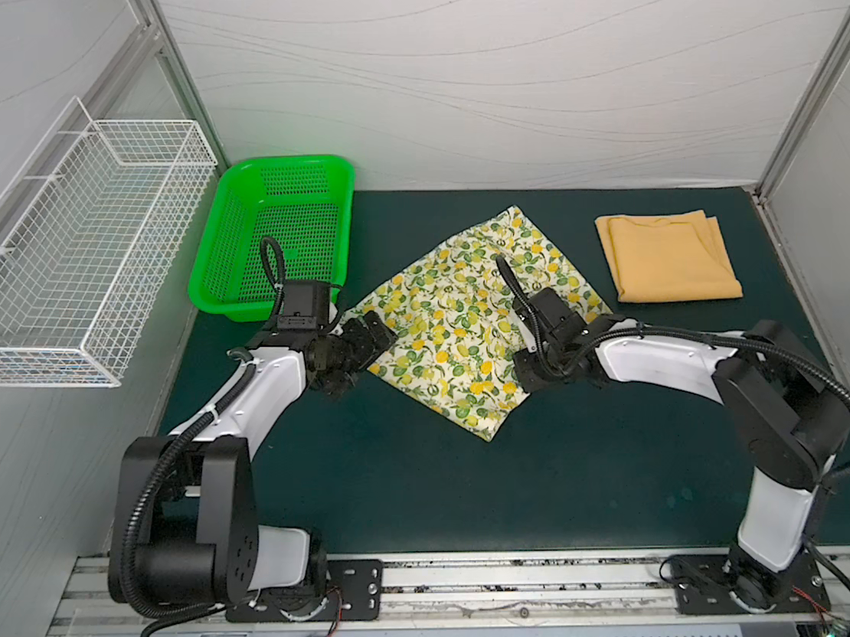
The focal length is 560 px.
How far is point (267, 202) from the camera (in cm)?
119.9
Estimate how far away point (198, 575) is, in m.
0.415
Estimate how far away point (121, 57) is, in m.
0.880
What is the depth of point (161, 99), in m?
1.011
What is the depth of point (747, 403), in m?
0.494
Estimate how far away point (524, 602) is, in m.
0.745
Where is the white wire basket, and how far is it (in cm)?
(51, 285), 69.0 cm
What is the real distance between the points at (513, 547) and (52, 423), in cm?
64.3
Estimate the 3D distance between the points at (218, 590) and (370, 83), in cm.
84.7
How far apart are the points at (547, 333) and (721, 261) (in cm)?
53.6
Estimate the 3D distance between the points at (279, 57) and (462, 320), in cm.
58.0
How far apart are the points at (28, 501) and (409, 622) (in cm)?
49.8
